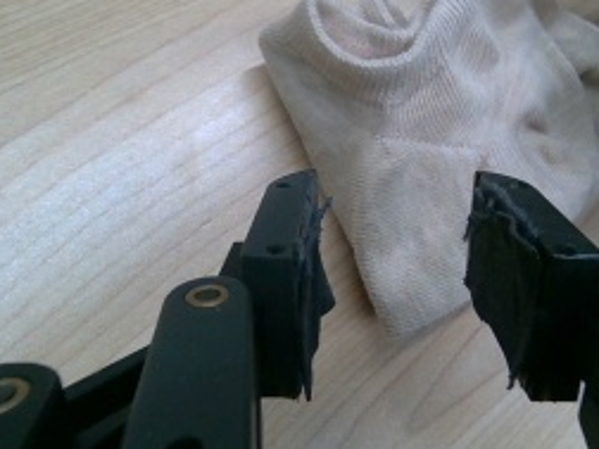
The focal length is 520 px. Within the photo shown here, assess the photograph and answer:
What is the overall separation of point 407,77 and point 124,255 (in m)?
0.080

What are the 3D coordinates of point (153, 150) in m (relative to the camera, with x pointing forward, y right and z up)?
(0.137, -0.038, 0.019)

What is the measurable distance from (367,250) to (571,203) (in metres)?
0.067

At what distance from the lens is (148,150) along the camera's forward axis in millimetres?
137

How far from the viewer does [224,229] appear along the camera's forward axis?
137mm

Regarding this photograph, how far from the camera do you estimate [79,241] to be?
128 mm

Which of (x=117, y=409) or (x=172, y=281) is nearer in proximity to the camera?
(x=117, y=409)

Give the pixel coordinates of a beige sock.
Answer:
[459, 136]

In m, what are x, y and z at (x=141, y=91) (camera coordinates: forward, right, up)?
(0.140, -0.042, 0.036)

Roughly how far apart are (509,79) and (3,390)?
135 mm

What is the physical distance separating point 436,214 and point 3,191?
103 millimetres

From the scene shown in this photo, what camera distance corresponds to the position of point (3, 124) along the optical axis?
130mm

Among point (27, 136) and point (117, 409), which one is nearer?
point (117, 409)

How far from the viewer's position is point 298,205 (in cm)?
8.5

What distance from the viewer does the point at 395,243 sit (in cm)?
12.1

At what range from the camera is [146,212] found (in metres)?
0.133

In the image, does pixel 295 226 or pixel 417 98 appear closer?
pixel 295 226

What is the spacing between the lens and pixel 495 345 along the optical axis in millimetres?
148
